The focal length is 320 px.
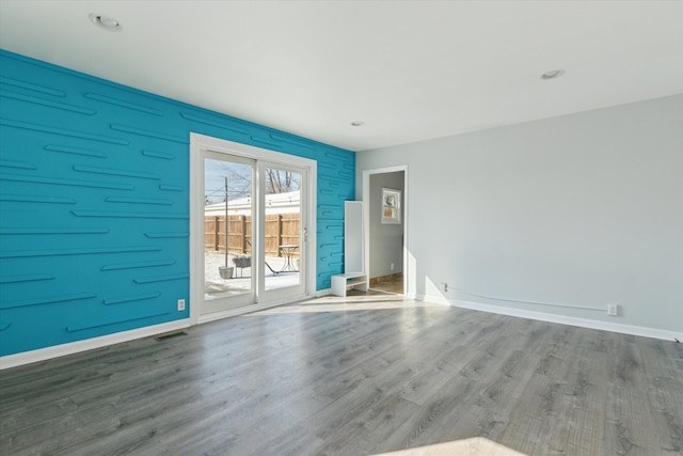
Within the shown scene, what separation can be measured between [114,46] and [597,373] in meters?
4.75

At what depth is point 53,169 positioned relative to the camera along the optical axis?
2.83 meters

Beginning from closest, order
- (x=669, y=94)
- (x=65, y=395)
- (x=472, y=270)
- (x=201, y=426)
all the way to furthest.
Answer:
(x=201, y=426) → (x=65, y=395) → (x=669, y=94) → (x=472, y=270)

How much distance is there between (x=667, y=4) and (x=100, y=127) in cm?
455

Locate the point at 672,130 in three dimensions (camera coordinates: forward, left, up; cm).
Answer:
(338, -353, 104)

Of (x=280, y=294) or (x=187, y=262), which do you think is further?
(x=280, y=294)

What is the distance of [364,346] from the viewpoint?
3188 millimetres

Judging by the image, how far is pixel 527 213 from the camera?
4.25m

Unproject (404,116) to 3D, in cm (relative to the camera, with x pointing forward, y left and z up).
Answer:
(410, -82, 144)

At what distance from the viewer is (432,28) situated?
7.39 ft

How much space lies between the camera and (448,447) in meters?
1.75

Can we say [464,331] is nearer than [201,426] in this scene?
No

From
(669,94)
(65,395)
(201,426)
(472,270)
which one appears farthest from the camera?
(472,270)

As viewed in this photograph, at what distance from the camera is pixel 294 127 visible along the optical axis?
459 cm

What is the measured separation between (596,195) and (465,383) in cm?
294

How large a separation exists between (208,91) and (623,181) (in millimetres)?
4738

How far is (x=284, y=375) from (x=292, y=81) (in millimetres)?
2689

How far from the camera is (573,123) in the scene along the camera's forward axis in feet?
12.8

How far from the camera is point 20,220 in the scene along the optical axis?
105 inches

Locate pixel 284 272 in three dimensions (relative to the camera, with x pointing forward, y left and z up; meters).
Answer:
(5.00, 0.90, -0.71)

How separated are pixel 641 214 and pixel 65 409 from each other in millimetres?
5538

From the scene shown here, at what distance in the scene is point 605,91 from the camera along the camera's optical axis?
10.8ft
